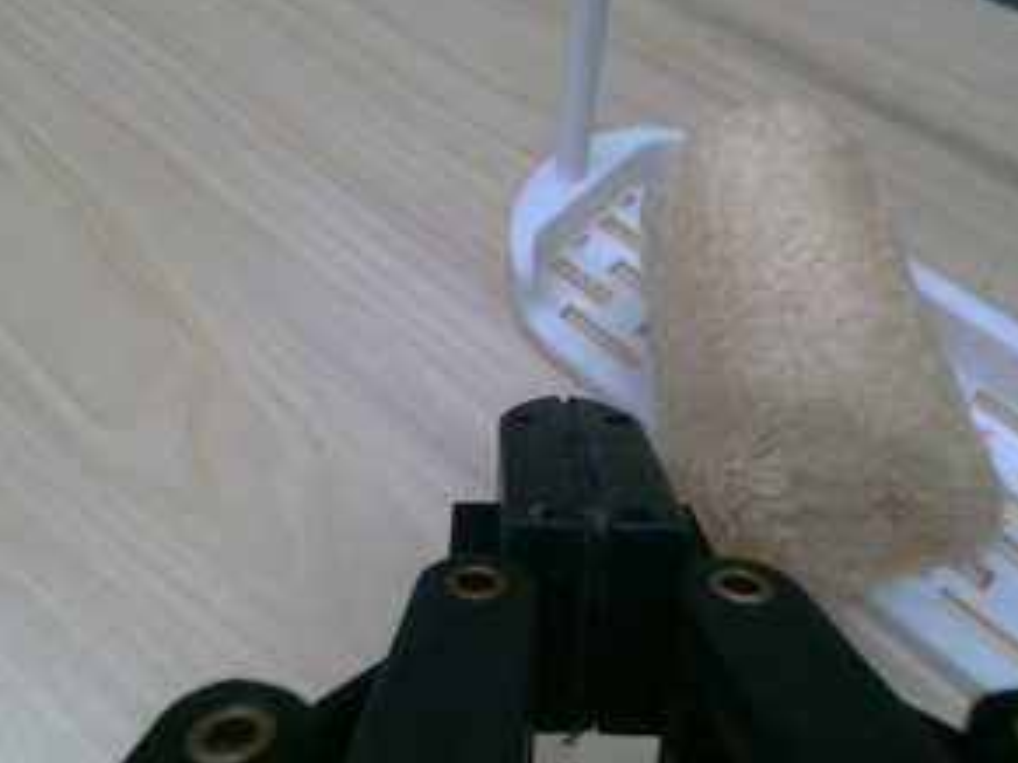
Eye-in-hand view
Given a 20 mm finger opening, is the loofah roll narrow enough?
no
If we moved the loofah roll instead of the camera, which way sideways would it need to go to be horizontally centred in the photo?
left
